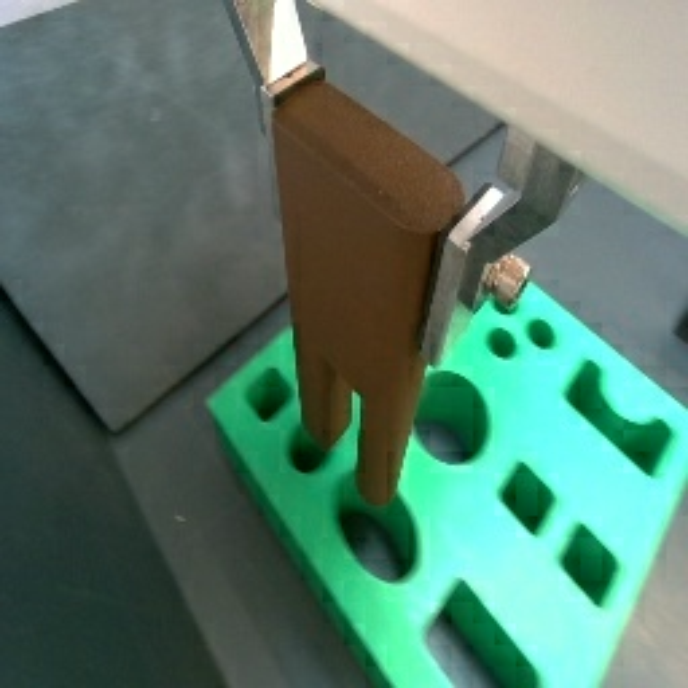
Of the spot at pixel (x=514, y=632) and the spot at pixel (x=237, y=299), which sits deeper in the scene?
The spot at pixel (x=237, y=299).
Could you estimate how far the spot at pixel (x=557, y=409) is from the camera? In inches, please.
10.7 inches.
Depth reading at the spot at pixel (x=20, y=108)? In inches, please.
10.6 inches.
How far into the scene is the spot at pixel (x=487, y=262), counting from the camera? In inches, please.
4.2 inches.
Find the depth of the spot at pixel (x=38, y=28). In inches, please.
10.8 inches.
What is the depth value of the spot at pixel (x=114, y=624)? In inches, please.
7.2 inches.
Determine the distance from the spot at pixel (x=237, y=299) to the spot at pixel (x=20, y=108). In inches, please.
6.7 inches.
